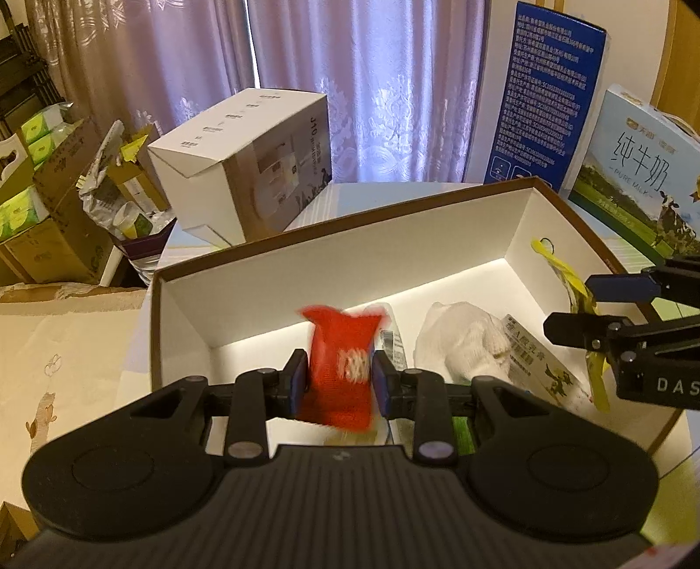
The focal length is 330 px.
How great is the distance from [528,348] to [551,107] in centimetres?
22.9

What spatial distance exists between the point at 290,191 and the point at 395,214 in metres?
0.17

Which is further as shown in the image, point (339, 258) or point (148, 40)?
point (148, 40)

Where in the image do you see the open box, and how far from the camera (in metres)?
[184,302], 0.228 metres

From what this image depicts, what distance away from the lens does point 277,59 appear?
38.70 inches

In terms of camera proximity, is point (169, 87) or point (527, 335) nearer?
point (527, 335)

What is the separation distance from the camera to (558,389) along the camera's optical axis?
8.71 inches

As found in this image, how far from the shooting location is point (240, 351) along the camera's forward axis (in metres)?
0.29

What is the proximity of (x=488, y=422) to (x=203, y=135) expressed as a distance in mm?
340

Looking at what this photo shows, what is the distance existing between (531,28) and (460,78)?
3.274 ft

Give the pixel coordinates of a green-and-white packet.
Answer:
(463, 435)

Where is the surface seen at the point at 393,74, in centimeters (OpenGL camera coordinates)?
(19.1, 74.6, -102.7)

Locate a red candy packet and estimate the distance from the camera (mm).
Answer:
(344,372), 141 mm

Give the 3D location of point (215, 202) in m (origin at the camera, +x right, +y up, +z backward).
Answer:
(-0.127, 0.075, -0.306)

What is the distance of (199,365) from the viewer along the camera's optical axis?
0.785 feet

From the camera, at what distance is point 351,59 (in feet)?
3.25

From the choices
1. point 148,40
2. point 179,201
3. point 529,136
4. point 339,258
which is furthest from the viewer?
point 148,40

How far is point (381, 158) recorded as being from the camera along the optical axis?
1.30 metres

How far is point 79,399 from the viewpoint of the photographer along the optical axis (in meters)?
0.51

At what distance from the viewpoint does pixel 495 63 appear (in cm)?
88.8
